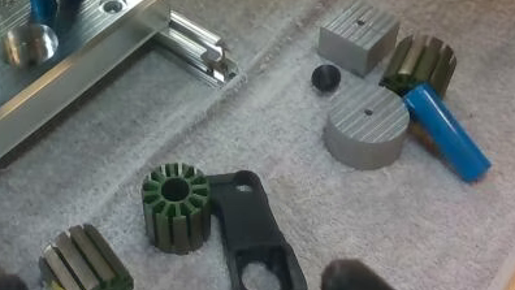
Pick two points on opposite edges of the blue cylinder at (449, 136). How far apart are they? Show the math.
Actual size ≈ 6.4 cm
Endpoints: (412, 89), (481, 177)
Apparent size = √((481 - 412)² + (177 - 89)²) = 112 px
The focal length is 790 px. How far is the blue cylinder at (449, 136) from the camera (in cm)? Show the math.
Distance = focal length × actual size / apparent size = 790 × 6.4 / 112 = 45.1 cm
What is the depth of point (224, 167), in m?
0.500
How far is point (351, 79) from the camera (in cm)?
53.8
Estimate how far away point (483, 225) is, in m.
0.459
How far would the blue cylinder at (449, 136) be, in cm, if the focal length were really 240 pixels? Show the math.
Distance = focal length × actual size / apparent size = 240 × 6.4 / 112 = 13.7 cm
